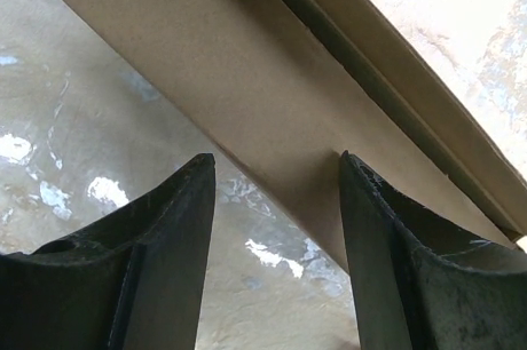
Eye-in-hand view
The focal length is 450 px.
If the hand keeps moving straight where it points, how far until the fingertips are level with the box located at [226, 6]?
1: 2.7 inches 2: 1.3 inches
2
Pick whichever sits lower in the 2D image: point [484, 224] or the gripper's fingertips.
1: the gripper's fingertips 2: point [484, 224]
2
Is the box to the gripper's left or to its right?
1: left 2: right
1
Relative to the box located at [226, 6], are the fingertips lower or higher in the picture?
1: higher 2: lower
2
